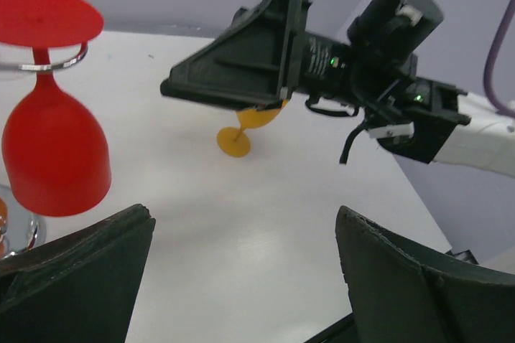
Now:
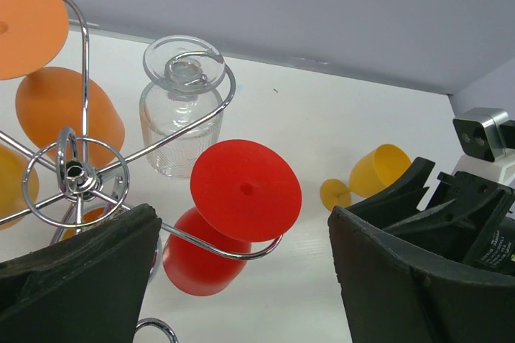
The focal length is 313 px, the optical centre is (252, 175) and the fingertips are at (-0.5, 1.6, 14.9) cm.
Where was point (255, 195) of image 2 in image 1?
[46, 23]
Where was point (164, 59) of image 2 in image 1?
out of view
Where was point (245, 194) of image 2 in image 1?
[36, 23]
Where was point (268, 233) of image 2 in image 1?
[69, 40]
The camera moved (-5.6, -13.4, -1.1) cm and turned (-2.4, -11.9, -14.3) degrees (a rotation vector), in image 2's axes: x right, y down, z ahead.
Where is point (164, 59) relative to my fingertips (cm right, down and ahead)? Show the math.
In image 1: out of view, so can't triangulate
Depth ≈ 21.1 cm
Right of the camera = (x − centre x) × depth ÷ focal length = (164 − 252) × 21.1 ÷ 313 = -5.9 cm
Down from the camera = (y − centre y) × depth ÷ focal length = (59 − 175) × 21.1 ÷ 313 = -7.8 cm
From the fingertips = (right, down, depth) − fingertips = (-5.9, -7.8, 21.1) − (-0.5, 1.6, 14.9) = (-5.4, -9.4, 6.2) cm
Would closing now pinch that exact spot? no
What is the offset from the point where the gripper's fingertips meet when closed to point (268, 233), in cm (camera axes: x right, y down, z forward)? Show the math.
In image 1: (69, 40)
Lens distortion: small
Without the rotation = (69, 40) rotated by (2.4, 11.9, 14.3) degrees = (181, 5)
Disparity in y = 5 − 233 = -228 px
Pixels from centre = 5 − 175 = -170 px
Depth = (focal length × move down − pixels from centre × move ahead) ÷ disparity = (313 × (-13.4) − (-170) × (-1.1)) ÷ (-228) = (-4194.2 − 187) ÷ (-228) = -4381.2 ÷ (-228) = 19.2 cm
Right of the camera = (x − centre x) × depth ÷ focal length = (268 − 252) × 19.2 ÷ 313 = 1.0 cm
Down from the camera = (y − centre y) × depth ÷ focal length = (233 − 175) × 19.2 ÷ 313 = 3.6 cm
From the fingertips = (right, down, depth) − fingertips = (1.0, 3.6, 19.2) − (-0.5, 1.6, 14.9) = (1.5, 2.0, 4.3) cm
Would closing now pinch that exact spot? no
